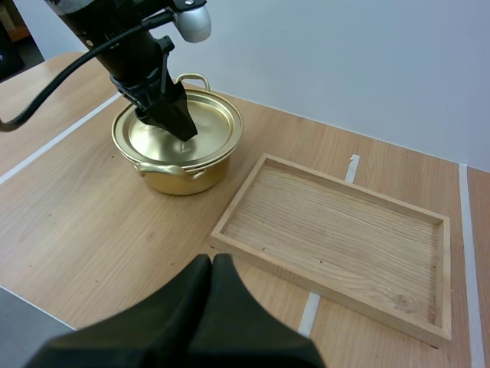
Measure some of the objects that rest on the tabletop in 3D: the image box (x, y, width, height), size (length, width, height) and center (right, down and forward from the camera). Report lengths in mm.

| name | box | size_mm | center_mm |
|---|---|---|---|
| wooden tray | [212, 155, 239, 192] | [258, 161, 24] | [110, 62, 364] |

